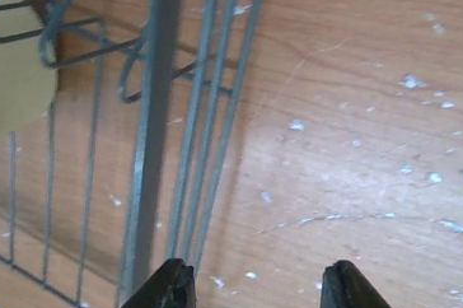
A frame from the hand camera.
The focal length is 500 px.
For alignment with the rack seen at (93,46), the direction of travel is left.
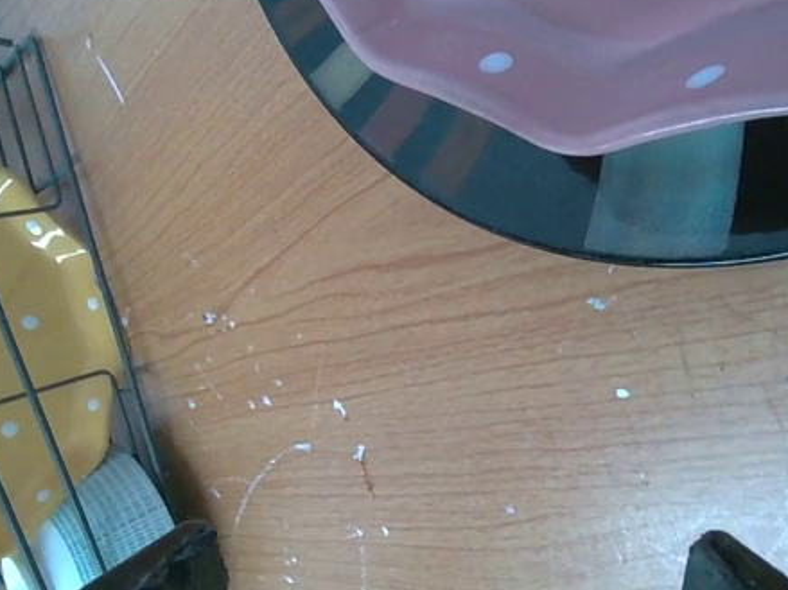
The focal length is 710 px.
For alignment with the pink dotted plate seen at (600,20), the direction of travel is right.
